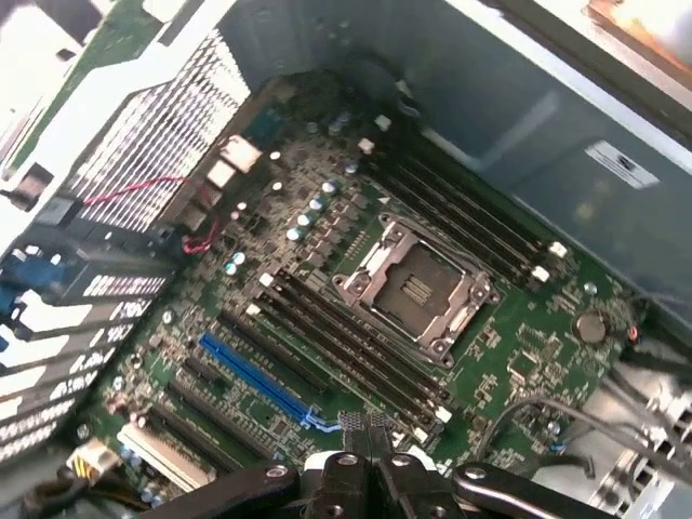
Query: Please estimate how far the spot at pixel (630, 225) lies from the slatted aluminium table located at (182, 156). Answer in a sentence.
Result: No slatted aluminium table in view, so I can't say.
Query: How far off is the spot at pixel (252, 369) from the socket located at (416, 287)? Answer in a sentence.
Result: The socket located at (416, 287) and the spot at pixel (252, 369) sit about 5.1 inches from each other.
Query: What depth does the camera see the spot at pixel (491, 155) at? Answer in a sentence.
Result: The spot at pixel (491, 155) appears at a camera distance of 10.7 inches.
